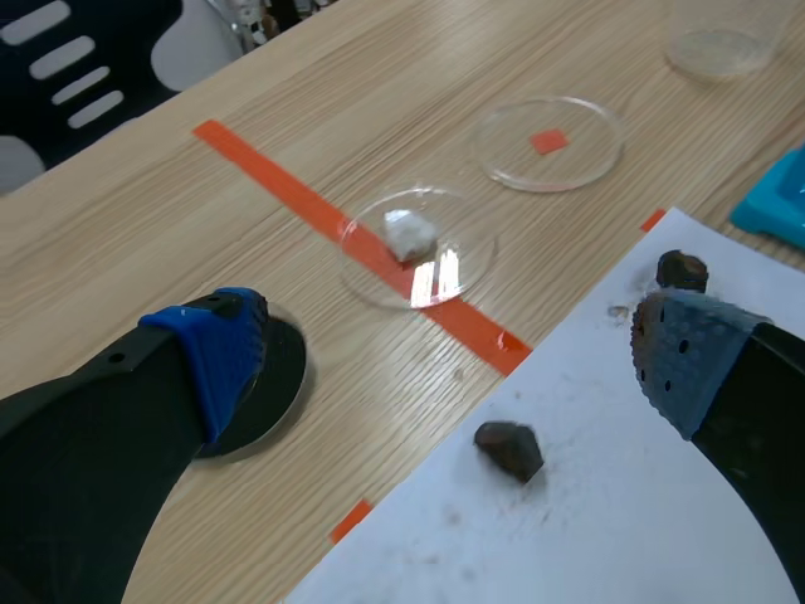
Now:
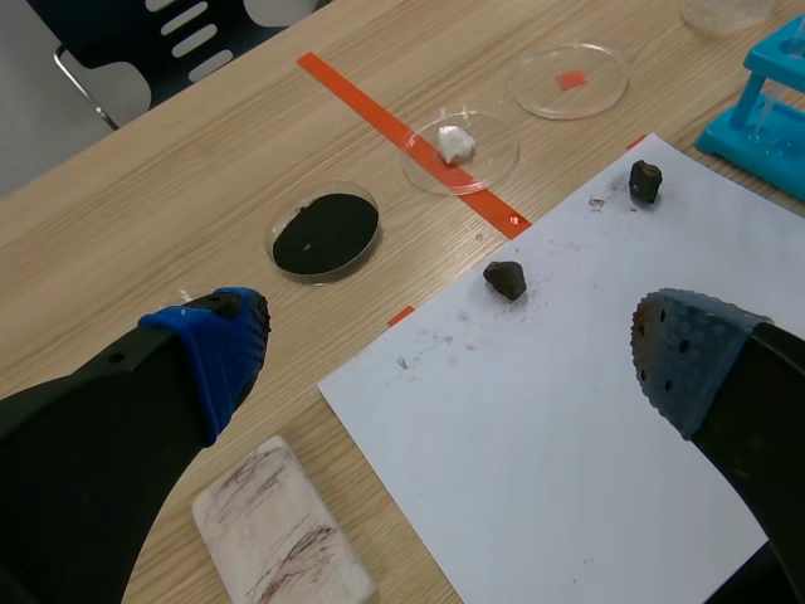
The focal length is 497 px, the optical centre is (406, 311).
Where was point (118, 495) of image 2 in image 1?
on the gripper
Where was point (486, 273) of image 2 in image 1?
[479, 441]
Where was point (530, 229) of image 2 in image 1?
[531, 358]
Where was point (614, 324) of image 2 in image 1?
[690, 517]
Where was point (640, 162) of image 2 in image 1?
[676, 254]
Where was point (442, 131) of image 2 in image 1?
[389, 218]
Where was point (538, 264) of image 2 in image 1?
[554, 418]
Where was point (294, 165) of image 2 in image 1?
[188, 272]
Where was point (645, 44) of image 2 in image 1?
[632, 94]
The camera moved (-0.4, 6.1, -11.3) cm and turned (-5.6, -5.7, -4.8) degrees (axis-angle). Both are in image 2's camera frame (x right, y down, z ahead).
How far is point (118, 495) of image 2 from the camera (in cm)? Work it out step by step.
In image 1: it moves with the camera, so can't triangulate
Depth ≈ 7.4 cm
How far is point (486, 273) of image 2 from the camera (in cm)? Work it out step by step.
In image 1: (479, 441)
Lens distortion: small
Without the rotation = (479, 441) rotated by (5.6, 5.7, 4.8) degrees = (519, 400)
Disparity in y = 400 − 273 = 127 px
Pixels from centre = 400 − 311 = 89 px
Depth = (focal length × move down − pixels from centre × move ahead) ÷ disparity = (497 × 6.1 − 89 × (-11.3)) ÷ 127 = (3031.7 − (-1005.7)) ÷ 127 = 4037.4 ÷ 127 = 31.8 cm
